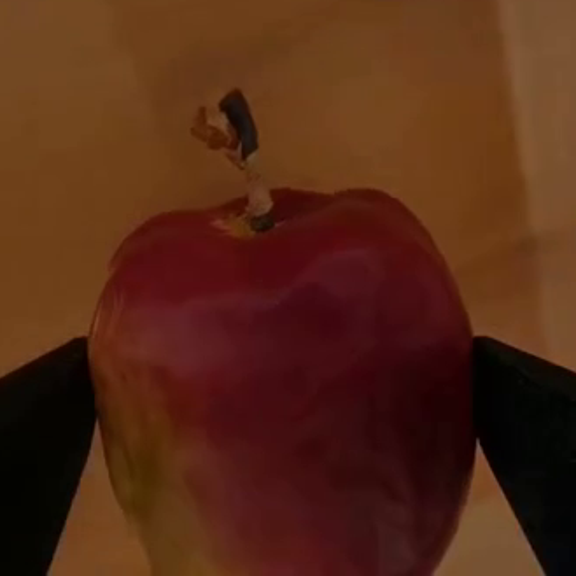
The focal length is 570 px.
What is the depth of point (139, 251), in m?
0.094
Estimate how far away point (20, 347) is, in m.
0.153
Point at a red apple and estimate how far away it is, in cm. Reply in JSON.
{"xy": [282, 337], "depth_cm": 8.2}
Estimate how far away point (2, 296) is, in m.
0.148
